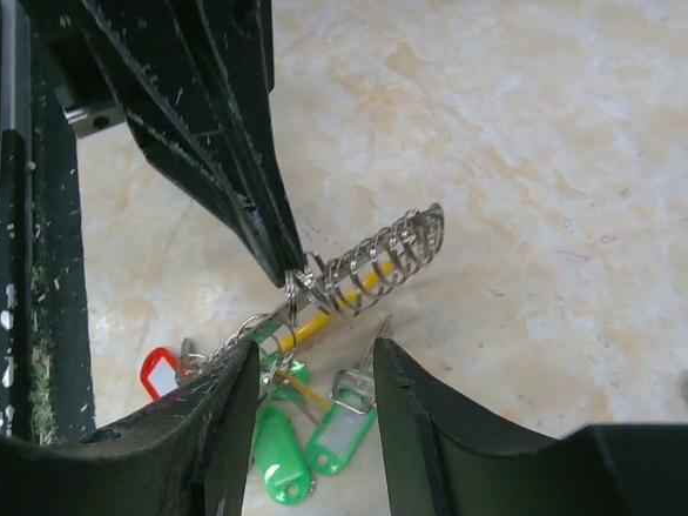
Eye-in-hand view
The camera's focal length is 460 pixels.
Keeping the gripper fixed, to line up with it the green-tagged key near (277, 451) would have to be pushed in this view to the right.
The sideways direction that takes the gripper toward the small key near (356, 379) is right.
